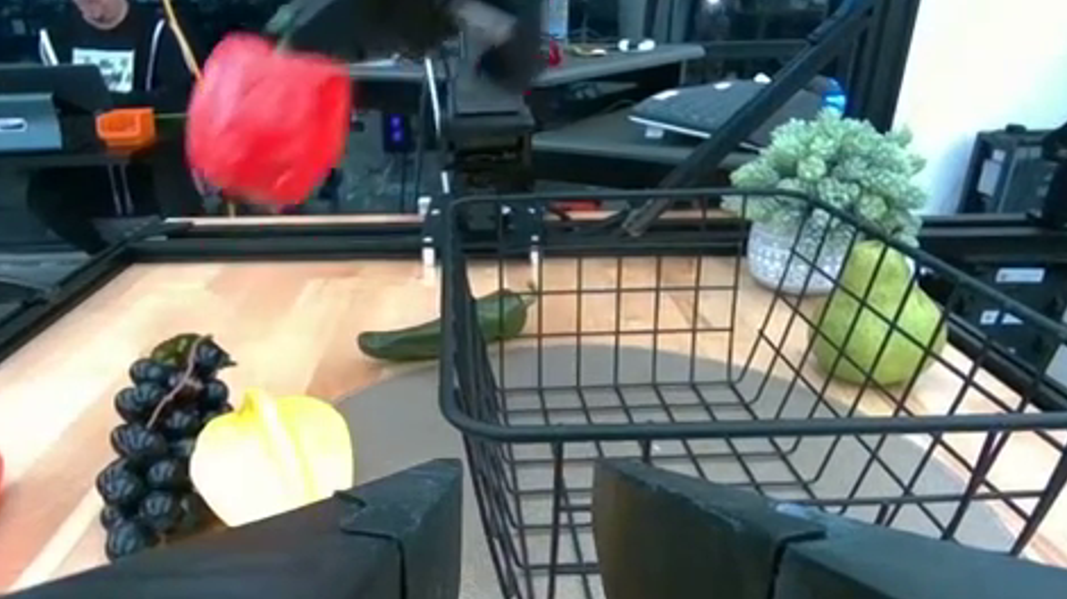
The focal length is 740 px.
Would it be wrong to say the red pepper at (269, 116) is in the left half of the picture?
No.
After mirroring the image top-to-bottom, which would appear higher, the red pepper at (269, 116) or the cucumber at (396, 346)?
The cucumber.
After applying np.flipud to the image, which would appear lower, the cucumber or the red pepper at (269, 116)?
The red pepper.
